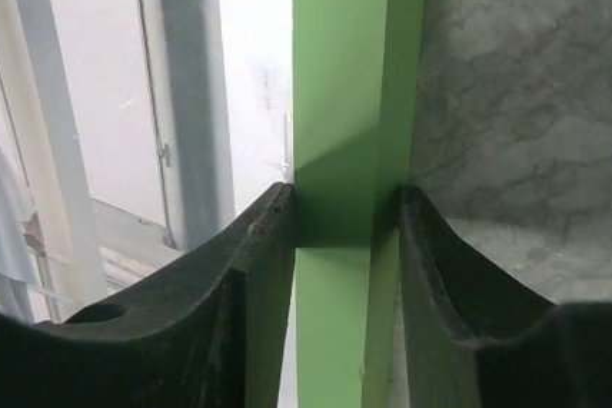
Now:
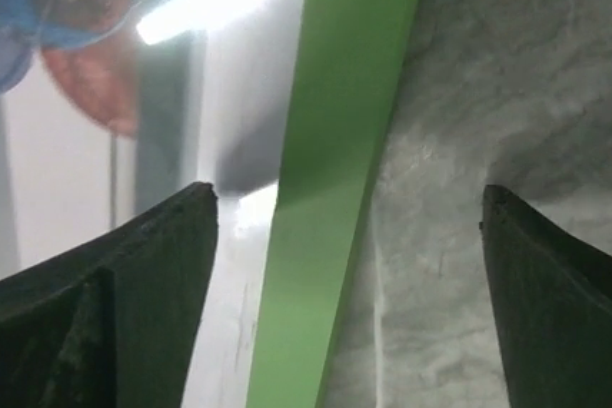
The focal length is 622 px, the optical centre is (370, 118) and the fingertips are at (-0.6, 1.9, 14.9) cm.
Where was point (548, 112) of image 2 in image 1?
[517, 27]
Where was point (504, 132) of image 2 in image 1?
[471, 52]
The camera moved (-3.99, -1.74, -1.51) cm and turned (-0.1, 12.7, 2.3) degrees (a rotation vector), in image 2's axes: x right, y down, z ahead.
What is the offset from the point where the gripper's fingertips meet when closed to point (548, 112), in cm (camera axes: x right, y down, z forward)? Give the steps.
In image 1: (517, 27)
Lens distortion: small
With the camera's turn undone = (517, 27) rotated by (0.1, -12.7, -2.3) degrees = (373, 25)
Parallax in x = 373 − 548 = -175 px
Pixels from centre = 373 − 370 = 3 px
Depth = (focal length × move right − pixels from centre × move ahead) / parallax = (622 × (-3.99) − 3 × (-1.51)) / (-175) = (-2481.78 − (-4.53)) / (-175) = -2477.25 / (-175) = 14.2 cm
Right of the camera = (x − centre x) × depth / focal length = (548 − 370) × 14.2 / 622 = 4.1 cm
Down from the camera = (y − centre y) × depth / focal length = (112 − 118) × 14.2 / 622 = -0.1 cm
Offset = (right, down, depth) − fingertips = (4.1, -0.1, 14.2) − (-0.6, 1.9, 14.9) = (4.7, -2.0, -0.7) cm
Between the fingers? no
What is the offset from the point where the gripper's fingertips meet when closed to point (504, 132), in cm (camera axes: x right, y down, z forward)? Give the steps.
In image 1: (471, 52)
Lens distortion: small
With the camera's turn undone = (471, 52) rotated by (0.1, -12.7, -2.3) degrees = (330, 50)
Parallax in x = 330 − 504 = -174 px
Pixels from centre = 330 − 370 = -40 px
Depth = (focal length × move right − pixels from centre × move ahead) / parallax = (622 × (-3.99) − (-40) × (-1.51)) / (-174) = (-2481.78 − 60.4) / (-174) = -2542.18 / (-174) = 14.6 cm
Right of the camera = (x − centre x) × depth / focal length = (504 − 370) × 14.6 / 622 = 3.1 cm
Down from the camera = (y − centre y) × depth / focal length = (132 − 118) × 14.6 / 622 = 0.3 cm
Offset = (right, down, depth) − fingertips = (3.1, 0.3, 14.6) − (-0.6, 1.9, 14.9) = (3.7, -1.6, -0.3) cm
Between the fingers? maybe
